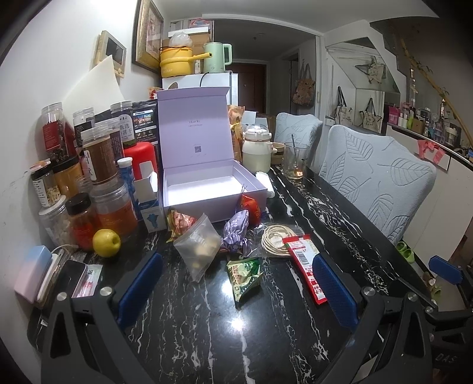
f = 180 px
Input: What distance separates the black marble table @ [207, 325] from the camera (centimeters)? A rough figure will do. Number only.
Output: 19
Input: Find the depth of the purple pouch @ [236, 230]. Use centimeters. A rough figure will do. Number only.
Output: 28
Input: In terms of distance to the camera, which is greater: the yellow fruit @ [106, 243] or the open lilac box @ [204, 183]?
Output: open lilac box
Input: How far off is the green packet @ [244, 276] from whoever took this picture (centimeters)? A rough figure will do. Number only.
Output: 24
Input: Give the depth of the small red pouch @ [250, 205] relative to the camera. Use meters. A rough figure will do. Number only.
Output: 0.32
